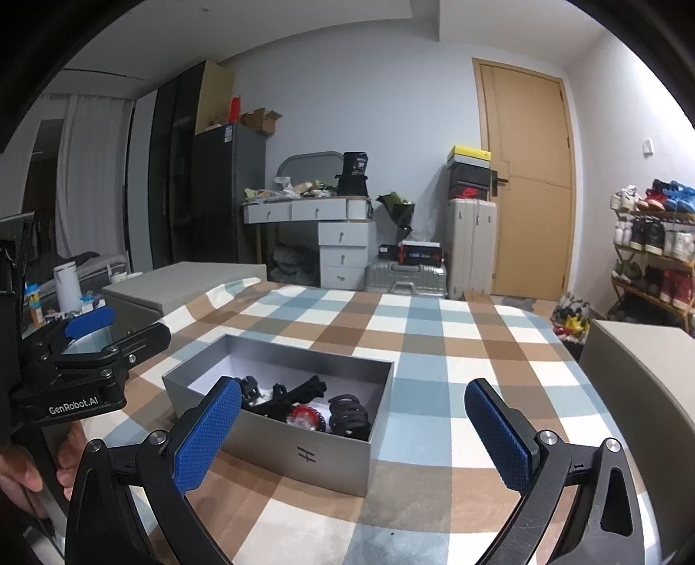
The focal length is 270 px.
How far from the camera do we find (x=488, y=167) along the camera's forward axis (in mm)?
1435

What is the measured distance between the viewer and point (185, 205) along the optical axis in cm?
202.3

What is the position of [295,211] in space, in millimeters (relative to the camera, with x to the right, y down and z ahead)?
(-402, -613, 1732)

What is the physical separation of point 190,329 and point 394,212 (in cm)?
169.4

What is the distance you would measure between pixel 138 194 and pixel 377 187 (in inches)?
100.28

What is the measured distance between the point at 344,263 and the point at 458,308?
133.1 centimetres

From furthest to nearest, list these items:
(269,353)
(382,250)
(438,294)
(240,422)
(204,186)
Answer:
(204,186) → (382,250) → (438,294) → (269,353) → (240,422)

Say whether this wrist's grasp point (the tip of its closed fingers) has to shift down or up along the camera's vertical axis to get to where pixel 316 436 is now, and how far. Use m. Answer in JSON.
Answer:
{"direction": "down", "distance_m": 0.043}

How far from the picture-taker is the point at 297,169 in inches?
80.15

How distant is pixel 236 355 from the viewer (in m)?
0.265

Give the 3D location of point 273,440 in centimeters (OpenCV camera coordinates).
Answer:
(-5.4, 9.3, 15.6)

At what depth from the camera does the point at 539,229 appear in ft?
5.867

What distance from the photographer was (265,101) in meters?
1.936

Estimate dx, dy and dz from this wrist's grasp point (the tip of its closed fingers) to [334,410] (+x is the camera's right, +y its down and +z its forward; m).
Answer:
(-0.017, 0.048, 0.067)

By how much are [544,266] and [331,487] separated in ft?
7.911

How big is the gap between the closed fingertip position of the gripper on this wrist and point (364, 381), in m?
0.112

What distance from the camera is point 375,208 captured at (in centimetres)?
200.6

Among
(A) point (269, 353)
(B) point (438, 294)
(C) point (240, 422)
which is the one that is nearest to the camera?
(C) point (240, 422)

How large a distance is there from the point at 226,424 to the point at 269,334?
1.107ft

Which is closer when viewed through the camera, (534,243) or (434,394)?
(434,394)

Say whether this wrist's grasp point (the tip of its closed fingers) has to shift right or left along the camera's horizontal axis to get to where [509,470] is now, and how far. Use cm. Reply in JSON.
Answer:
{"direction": "right", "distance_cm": 4.8}

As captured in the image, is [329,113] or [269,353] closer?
[269,353]

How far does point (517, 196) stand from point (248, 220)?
213.9 centimetres

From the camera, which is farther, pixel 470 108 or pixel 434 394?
pixel 470 108

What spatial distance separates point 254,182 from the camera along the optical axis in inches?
79.38

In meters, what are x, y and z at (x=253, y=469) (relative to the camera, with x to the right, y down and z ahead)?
(-0.080, 0.134, 0.173)

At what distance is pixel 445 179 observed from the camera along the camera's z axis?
6.127ft
